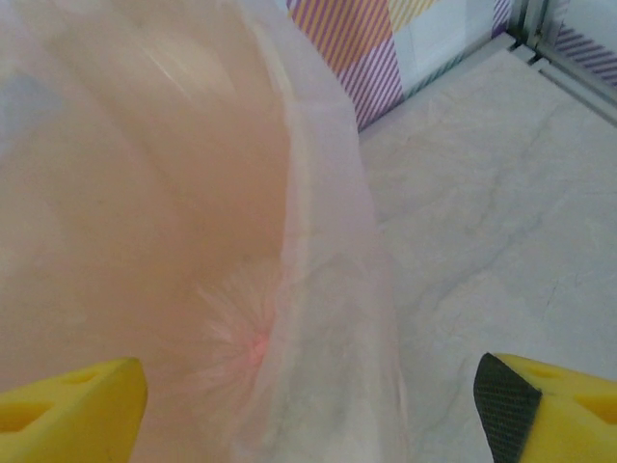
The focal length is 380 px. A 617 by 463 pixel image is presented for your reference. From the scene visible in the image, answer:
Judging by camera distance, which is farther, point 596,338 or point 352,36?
point 352,36

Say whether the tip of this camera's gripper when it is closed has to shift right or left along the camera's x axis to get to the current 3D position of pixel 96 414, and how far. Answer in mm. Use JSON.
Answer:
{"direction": "left", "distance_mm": 42}

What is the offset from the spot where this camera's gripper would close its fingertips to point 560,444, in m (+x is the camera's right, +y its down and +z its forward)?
(0.042, 0.001, -0.029)

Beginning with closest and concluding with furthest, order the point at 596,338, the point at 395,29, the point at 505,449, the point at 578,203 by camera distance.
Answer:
the point at 505,449 < the point at 596,338 < the point at 578,203 < the point at 395,29

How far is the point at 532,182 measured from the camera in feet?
1.16

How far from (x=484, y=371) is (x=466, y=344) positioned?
26.0 centimetres

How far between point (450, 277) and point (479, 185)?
98mm

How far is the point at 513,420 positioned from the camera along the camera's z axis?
0.08 metres

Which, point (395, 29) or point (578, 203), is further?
point (395, 29)

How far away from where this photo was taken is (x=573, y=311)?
306 millimetres

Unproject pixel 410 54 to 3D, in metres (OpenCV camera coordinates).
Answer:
(0.115, -0.193, 0.407)

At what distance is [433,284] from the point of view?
0.35 metres

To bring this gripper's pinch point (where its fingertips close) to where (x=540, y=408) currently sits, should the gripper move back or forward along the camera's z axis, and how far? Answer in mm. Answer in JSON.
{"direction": "back", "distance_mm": 24}

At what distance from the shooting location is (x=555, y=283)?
1.042 ft

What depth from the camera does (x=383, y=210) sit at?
39.5 centimetres

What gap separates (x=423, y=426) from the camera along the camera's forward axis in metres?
0.31

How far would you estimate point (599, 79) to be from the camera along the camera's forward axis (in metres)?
0.39

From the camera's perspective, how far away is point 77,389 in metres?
0.07

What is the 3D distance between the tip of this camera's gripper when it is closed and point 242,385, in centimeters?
28.8

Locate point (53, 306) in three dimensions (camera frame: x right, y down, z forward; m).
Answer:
(-0.167, 0.049, 0.250)

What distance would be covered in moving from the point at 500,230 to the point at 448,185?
0.218 ft

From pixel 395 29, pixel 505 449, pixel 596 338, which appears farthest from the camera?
pixel 395 29

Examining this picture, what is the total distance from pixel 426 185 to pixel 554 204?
0.377 ft

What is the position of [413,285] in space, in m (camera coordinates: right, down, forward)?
(0.103, 0.050, 0.356)

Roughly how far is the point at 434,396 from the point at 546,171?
0.763 feet

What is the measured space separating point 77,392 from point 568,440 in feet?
0.29
